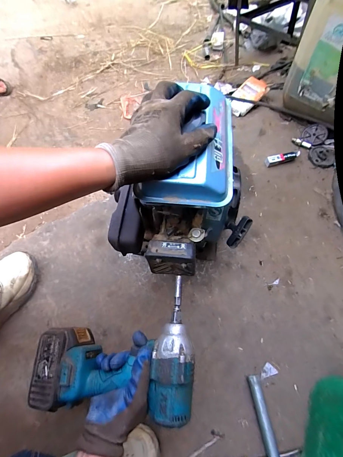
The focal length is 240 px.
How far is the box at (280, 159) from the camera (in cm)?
72.0
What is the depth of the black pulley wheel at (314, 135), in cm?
74.5
